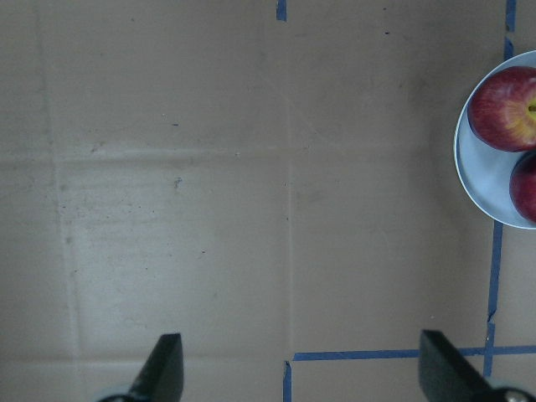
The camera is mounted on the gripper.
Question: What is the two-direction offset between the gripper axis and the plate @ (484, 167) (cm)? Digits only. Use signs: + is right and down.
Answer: (21.3, -6.9)

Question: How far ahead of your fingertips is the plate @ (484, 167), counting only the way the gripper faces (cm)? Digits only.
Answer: 26.1

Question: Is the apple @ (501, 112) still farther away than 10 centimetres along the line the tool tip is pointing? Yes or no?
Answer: yes

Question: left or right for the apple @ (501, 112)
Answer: right

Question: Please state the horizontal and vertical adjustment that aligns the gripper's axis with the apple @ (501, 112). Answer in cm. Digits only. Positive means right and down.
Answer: (19.0, -11.7)

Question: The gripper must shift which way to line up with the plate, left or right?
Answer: right

